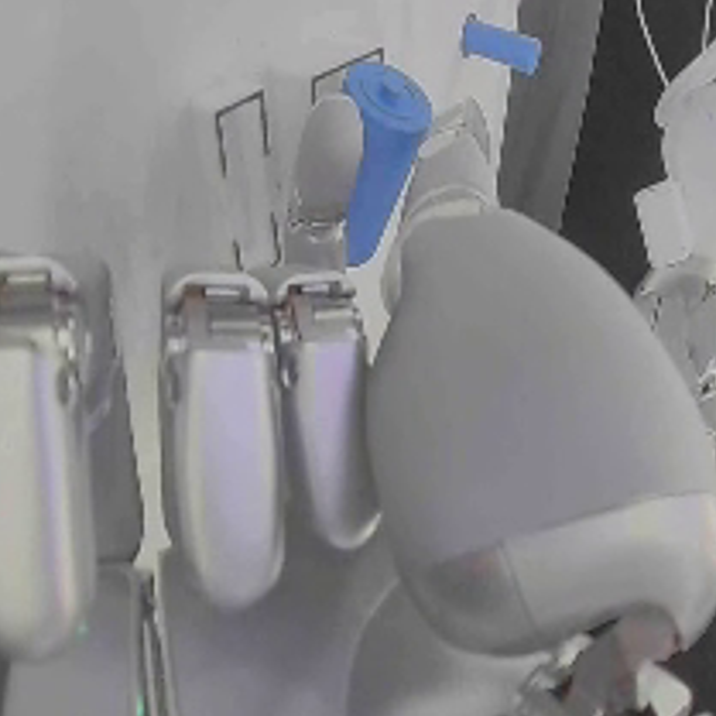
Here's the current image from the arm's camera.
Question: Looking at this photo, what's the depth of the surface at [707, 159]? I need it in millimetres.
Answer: Approximately 242 millimetres

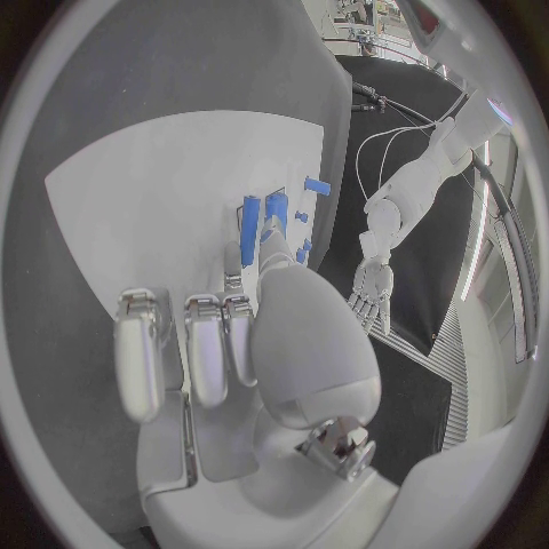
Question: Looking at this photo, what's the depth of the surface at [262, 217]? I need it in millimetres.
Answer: Approximately 165 millimetres

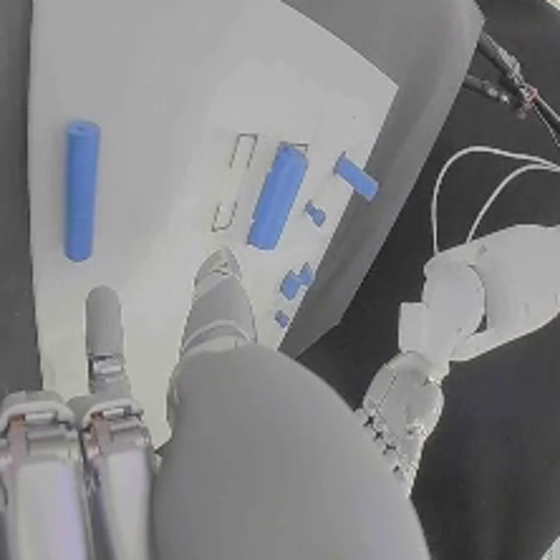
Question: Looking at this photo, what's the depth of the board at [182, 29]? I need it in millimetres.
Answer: Approximately 142 millimetres

